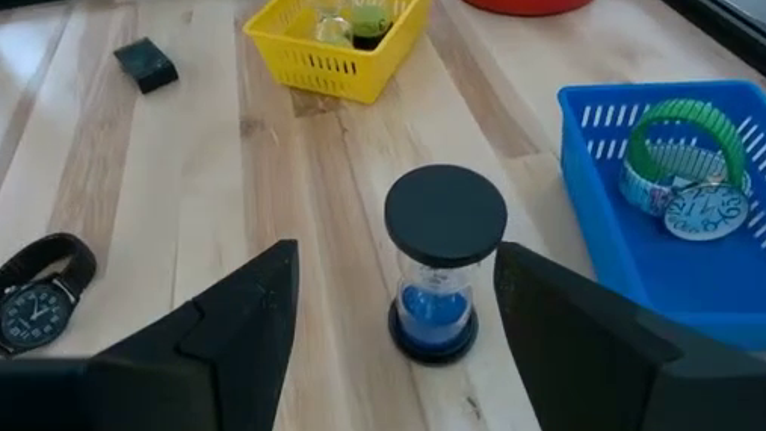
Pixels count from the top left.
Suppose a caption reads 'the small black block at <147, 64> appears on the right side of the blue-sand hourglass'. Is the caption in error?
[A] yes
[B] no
[A] yes
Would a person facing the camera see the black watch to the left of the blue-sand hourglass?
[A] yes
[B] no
[B] no
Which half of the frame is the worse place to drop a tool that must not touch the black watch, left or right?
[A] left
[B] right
[A] left
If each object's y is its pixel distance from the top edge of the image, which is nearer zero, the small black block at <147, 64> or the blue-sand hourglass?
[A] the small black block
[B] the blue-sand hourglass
[A] the small black block
